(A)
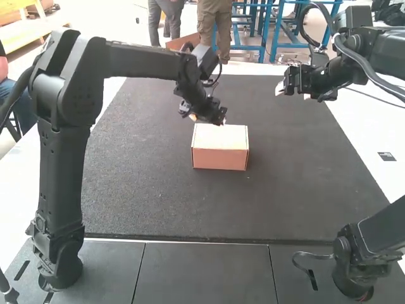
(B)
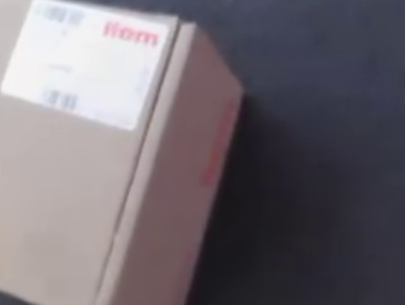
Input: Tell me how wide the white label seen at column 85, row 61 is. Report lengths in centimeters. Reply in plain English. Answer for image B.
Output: The white label seen at column 85, row 61 measures 4.7 cm across.
